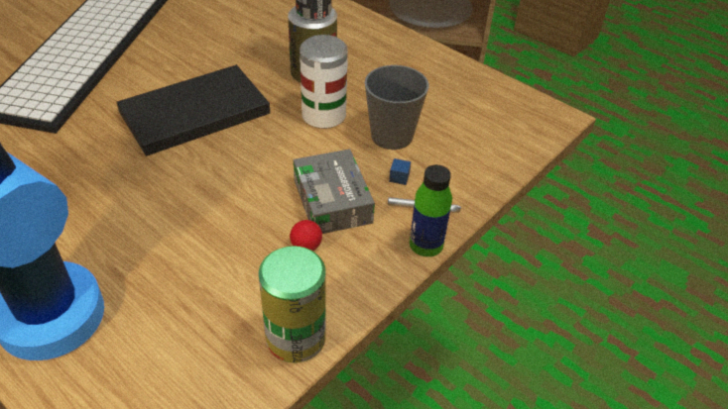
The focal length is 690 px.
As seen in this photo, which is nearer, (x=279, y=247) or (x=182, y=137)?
(x=279, y=247)

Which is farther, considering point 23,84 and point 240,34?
point 240,34

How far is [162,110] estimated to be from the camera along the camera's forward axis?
994 millimetres

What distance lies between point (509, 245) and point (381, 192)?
1238mm

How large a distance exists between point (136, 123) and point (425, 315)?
112.4cm

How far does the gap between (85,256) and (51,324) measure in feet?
0.414

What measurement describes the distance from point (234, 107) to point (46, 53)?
346 mm

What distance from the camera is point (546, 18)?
279.3 cm

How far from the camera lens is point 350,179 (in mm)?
882

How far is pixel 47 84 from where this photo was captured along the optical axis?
40.70 inches

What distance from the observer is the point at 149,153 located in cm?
95.3

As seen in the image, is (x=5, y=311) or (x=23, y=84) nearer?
(x=5, y=311)

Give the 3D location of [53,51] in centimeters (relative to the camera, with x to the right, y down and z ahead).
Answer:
(-49.8, -24.5, 109.4)

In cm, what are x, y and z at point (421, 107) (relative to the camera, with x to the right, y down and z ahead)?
(7.8, -13.3, 94.2)

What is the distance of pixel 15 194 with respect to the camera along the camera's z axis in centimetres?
58.7

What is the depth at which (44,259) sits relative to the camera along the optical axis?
2.194 feet

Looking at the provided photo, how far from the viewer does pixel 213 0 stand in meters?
1.257
